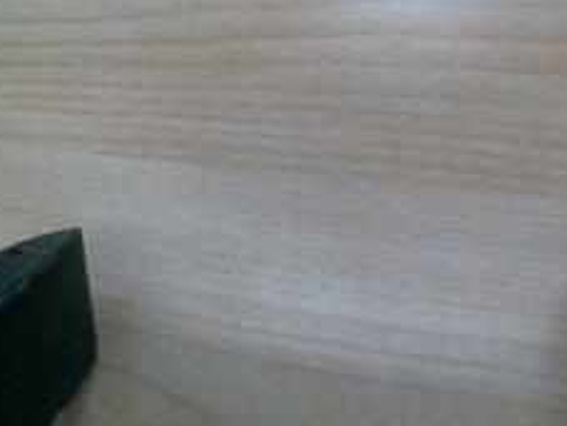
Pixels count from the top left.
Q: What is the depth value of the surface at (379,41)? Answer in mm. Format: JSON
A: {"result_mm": 133}
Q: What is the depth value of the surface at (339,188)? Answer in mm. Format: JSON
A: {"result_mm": 115}
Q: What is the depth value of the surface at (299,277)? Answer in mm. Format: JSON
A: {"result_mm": 106}
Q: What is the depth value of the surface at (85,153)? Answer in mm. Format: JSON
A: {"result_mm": 121}
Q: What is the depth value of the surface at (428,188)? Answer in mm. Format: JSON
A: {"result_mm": 114}
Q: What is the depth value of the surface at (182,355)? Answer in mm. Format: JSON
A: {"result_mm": 100}
